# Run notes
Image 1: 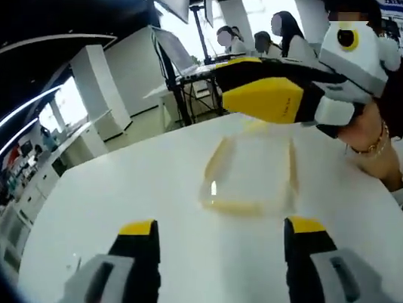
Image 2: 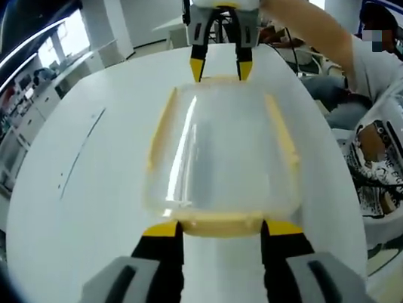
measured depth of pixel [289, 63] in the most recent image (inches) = 41.5
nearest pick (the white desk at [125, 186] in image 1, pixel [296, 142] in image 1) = pixel [296, 142] in image 1
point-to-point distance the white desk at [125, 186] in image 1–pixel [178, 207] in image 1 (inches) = 7.2
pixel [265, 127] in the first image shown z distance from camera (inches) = 14.3
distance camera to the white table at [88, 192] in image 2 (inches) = 9.2
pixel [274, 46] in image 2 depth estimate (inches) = 41.7
